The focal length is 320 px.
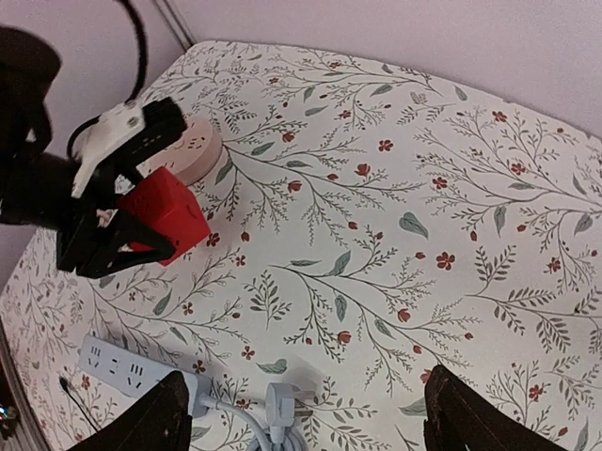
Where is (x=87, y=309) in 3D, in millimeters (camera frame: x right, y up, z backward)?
(-285, -114, -348)

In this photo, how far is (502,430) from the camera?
0.052m

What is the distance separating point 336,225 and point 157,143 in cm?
17.8

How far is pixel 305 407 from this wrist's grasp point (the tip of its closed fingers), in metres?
0.174

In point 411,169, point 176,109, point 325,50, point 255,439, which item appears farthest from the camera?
point 325,50

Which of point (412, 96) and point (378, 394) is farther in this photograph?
point (412, 96)

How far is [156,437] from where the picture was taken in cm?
7.1

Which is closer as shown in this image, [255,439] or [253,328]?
[255,439]

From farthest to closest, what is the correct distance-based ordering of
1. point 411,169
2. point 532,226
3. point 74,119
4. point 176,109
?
point 74,119 → point 411,169 → point 532,226 → point 176,109

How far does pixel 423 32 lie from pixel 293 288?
1.092 feet

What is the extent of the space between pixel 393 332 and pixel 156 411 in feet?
0.701

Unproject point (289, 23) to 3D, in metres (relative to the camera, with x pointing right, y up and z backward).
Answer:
(-0.021, 0.317, -0.441)

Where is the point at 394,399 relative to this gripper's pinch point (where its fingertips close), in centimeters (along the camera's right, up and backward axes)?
(7.2, -8.7, -12.8)

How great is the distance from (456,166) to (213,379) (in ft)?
1.037

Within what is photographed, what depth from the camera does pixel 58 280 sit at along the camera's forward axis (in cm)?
39.0

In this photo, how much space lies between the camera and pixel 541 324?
0.687 ft

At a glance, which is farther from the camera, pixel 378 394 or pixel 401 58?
pixel 401 58

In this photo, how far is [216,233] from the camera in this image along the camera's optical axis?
1.120ft

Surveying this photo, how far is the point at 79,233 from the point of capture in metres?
0.182

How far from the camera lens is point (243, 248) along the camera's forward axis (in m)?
0.323

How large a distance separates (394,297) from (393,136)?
177 millimetres

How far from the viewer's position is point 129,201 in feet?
0.851

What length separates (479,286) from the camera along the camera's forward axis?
0.242m

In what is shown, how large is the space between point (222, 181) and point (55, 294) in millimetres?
323

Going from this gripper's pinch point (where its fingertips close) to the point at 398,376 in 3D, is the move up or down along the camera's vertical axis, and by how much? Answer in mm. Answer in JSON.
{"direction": "down", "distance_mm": 69}

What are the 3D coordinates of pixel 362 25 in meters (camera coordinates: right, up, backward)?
(0.080, 0.266, -0.369)

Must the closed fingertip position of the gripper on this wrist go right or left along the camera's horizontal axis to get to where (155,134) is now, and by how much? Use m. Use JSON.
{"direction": "left", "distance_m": 0.100}
